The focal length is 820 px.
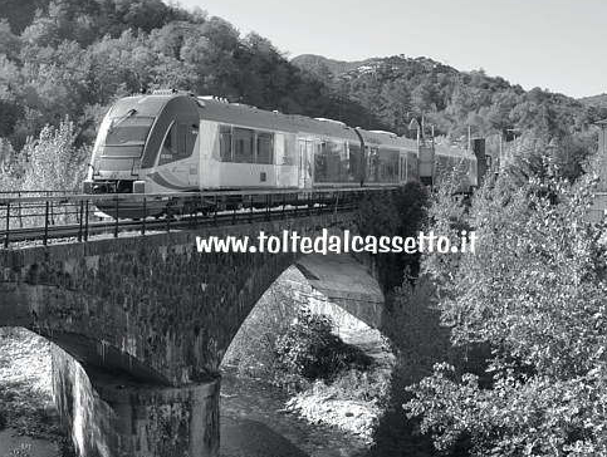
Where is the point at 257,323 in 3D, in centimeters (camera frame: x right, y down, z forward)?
(-179, 364, 3172)

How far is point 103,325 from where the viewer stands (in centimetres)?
1558

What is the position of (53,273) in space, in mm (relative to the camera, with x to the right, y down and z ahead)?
(-4319, 764, 14208)

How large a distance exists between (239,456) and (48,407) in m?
6.96

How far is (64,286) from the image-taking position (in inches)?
572

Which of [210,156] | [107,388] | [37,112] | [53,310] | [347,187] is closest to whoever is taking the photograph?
[53,310]

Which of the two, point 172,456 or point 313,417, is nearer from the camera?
point 172,456

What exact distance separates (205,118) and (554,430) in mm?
11986

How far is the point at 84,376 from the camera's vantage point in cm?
1879

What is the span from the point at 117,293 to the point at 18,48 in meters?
64.5

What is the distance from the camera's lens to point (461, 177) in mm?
46552

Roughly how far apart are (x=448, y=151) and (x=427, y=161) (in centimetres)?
481

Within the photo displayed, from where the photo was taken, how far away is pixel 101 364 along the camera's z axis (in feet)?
57.6

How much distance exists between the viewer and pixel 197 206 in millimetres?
20279

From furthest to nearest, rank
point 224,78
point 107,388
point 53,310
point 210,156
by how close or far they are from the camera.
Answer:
point 224,78
point 210,156
point 107,388
point 53,310

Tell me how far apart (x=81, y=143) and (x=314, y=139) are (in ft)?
94.9

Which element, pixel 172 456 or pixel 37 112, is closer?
pixel 172 456

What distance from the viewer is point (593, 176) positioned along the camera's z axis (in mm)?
13036

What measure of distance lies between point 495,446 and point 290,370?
16751mm

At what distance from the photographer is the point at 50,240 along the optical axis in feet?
50.6

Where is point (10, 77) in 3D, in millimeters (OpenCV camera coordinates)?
(-20144, -10418, 55750)

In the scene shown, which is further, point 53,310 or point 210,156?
point 210,156

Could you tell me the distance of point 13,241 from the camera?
14195 mm
